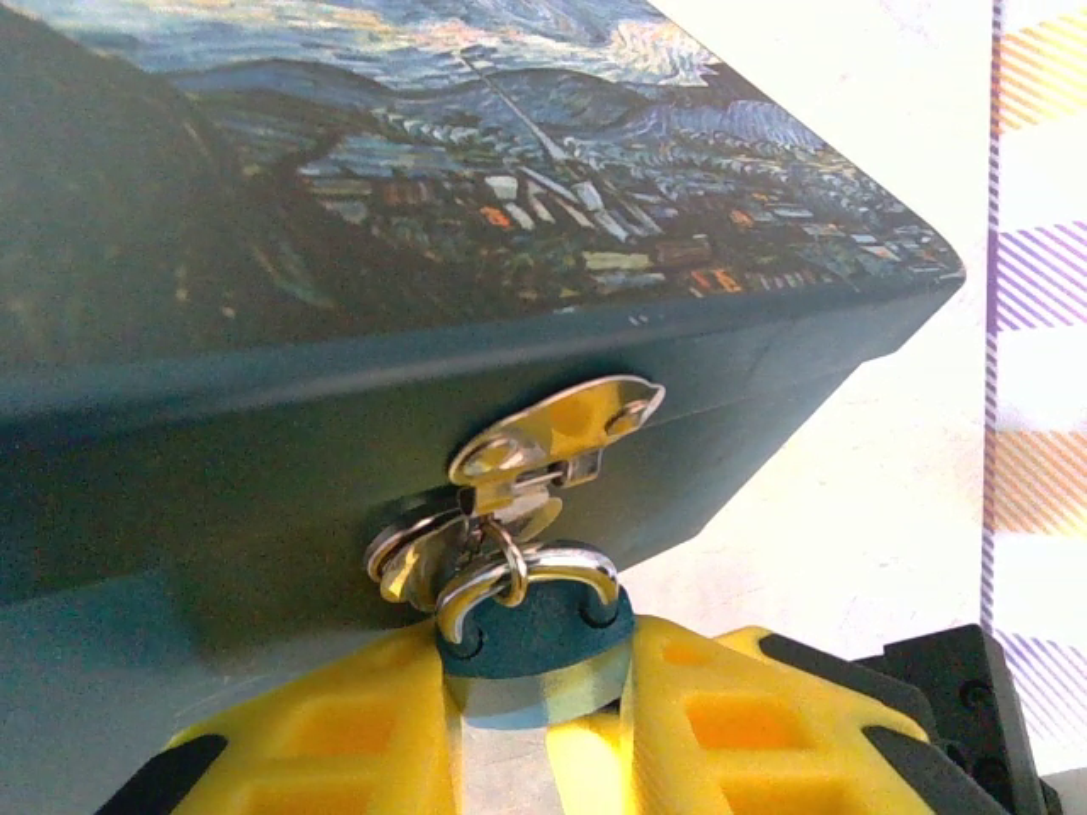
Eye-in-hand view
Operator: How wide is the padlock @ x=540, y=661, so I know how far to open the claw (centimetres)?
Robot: 2.4 centimeters
